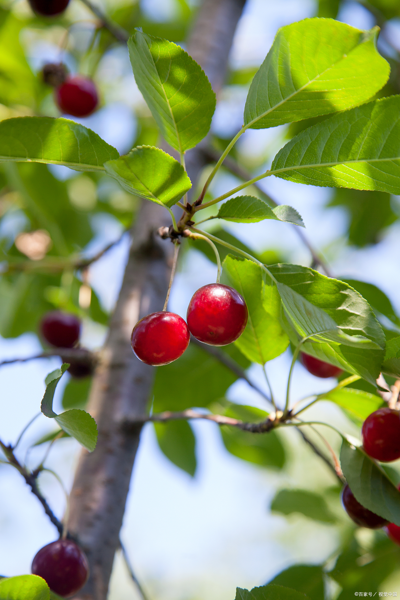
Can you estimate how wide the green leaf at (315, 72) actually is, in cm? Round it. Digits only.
3
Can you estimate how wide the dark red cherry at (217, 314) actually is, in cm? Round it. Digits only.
2
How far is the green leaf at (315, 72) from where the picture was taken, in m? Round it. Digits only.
0.19
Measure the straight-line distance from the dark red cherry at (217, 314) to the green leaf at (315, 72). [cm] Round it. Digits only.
8
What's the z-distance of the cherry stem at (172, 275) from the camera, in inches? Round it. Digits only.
8
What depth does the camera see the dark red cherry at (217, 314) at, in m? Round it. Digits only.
0.20
